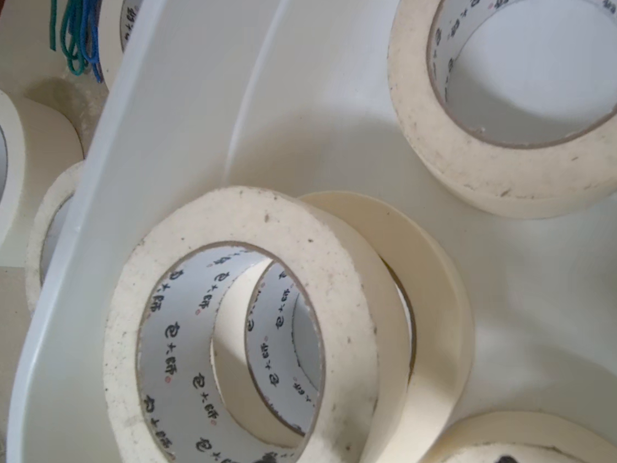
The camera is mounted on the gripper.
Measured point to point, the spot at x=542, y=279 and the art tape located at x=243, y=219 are 12 cm apart.
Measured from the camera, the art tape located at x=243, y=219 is 14 cm away.
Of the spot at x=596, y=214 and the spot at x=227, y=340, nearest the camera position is the spot at x=596, y=214.
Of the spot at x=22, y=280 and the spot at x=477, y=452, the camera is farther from the spot at x=22, y=280.
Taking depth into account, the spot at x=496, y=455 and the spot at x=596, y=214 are 10 cm apart.
